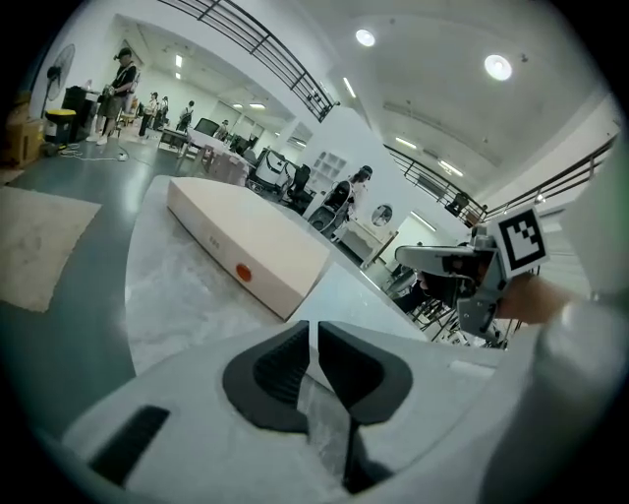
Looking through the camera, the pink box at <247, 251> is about 187 millimetres away.
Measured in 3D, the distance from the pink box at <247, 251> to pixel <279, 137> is 4978 millimetres.
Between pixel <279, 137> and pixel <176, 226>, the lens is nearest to pixel <176, 226>.
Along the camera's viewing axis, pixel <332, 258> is 540 millimetres out.
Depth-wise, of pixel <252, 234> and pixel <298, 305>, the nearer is pixel <298, 305>.
